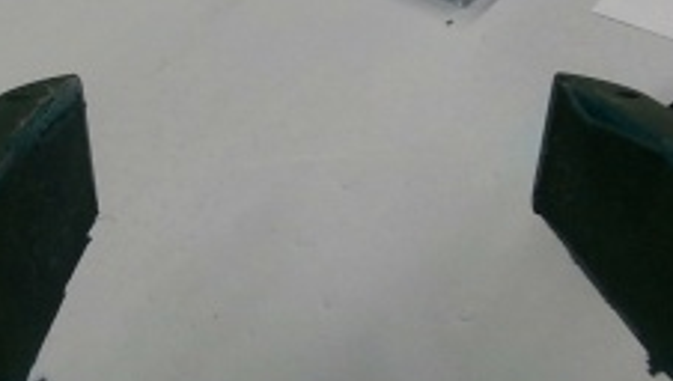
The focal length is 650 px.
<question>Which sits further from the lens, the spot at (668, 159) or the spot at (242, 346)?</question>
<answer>The spot at (242, 346)</answer>
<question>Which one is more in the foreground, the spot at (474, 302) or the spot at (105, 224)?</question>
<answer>The spot at (474, 302)</answer>
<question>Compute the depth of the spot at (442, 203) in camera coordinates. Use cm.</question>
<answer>19.6 cm</answer>
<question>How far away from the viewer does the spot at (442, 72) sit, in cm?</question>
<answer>22.6 cm</answer>
